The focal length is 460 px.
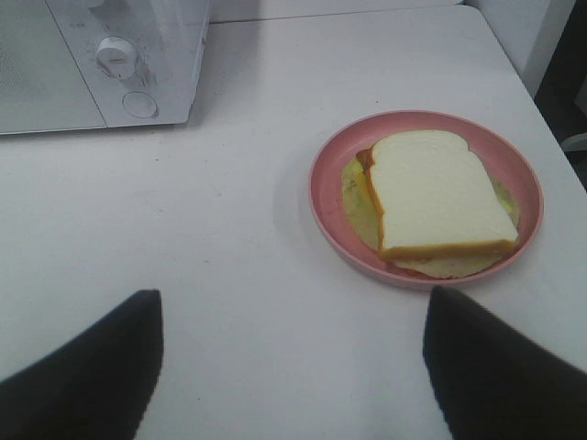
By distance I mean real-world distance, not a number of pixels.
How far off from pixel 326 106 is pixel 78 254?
1.041ft

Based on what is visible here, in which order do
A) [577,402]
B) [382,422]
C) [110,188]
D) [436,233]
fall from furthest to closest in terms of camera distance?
[110,188] → [436,233] → [382,422] → [577,402]

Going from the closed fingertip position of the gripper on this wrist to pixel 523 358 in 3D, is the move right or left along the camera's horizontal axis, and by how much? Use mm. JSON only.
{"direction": "right", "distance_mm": 41}

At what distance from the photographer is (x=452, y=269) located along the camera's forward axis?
0.369 meters

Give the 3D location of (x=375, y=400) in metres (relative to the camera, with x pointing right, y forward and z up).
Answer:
(0.059, 0.330, -0.142)

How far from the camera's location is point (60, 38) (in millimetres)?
443

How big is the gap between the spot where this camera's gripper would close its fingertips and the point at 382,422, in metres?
0.242

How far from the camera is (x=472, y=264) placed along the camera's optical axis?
1.218 feet

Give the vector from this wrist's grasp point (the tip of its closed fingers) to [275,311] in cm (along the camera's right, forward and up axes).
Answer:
(-1.5, 26.0, -6.0)

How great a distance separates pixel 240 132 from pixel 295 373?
0.290m

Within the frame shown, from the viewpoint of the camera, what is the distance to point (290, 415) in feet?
1.075

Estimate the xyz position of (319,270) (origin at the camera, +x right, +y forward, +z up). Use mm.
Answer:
(23, 403, -61)

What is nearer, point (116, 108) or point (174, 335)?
point (174, 335)

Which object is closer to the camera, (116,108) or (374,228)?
(374,228)

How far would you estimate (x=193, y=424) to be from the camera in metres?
0.329

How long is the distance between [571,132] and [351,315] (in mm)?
1540

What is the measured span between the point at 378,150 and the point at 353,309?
146 mm

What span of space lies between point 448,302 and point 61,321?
1.229 feet

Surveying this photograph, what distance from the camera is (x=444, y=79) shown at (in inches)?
22.69

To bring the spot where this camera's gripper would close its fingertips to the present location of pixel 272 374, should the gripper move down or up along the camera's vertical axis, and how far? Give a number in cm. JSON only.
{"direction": "down", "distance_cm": 9.9}

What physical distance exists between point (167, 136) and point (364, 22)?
344 millimetres

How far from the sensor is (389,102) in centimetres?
55.4

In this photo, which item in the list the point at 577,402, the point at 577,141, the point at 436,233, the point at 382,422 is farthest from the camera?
the point at 577,141

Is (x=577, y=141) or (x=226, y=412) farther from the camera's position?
(x=577, y=141)

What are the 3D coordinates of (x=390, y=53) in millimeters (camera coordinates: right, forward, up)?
(131, 622, 200)

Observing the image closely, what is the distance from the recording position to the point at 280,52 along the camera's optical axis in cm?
64.1

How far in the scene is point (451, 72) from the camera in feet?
1.916
